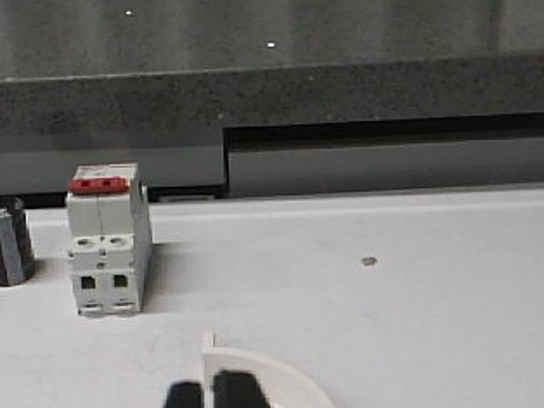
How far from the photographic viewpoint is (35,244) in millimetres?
536

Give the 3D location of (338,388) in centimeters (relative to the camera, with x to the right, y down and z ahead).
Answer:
(3.1, 8.6, 40.2)

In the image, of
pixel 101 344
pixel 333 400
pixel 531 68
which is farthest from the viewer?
pixel 531 68

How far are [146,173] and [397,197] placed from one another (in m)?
0.17

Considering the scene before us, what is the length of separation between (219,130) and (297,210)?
73 millimetres

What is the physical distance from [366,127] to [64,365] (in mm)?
261

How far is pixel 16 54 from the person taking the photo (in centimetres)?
58.3

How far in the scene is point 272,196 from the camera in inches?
22.97

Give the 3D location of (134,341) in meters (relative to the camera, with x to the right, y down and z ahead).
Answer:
(-0.072, 0.072, 0.441)

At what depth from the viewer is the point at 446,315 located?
45.2cm

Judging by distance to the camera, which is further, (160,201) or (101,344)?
(160,201)

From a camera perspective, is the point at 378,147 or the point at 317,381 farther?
the point at 378,147

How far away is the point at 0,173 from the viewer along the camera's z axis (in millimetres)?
573

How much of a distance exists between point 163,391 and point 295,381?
0.07 meters

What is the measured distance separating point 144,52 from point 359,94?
149 mm

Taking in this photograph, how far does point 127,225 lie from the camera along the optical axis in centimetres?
45.4

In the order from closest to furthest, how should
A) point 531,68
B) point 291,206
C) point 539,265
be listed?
point 539,265 < point 531,68 < point 291,206

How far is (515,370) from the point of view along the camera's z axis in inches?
16.13

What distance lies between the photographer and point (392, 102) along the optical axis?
539 mm

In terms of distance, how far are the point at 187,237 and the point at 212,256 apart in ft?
0.10

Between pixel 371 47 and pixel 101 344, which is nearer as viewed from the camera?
pixel 101 344

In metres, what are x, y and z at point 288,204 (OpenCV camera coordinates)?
(0.011, 0.001, 0.572)

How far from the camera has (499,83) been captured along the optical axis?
533 millimetres
